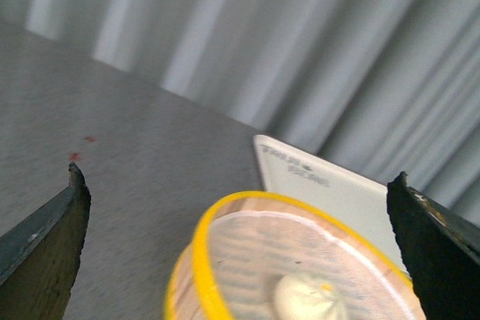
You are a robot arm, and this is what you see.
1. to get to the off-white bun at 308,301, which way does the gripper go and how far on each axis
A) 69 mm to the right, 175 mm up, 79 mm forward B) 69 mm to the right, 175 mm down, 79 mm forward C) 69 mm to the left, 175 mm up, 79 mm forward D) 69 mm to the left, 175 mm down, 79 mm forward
B)
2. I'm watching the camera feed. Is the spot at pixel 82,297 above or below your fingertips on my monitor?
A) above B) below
B)
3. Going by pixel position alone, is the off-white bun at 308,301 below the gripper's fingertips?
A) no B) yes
B)
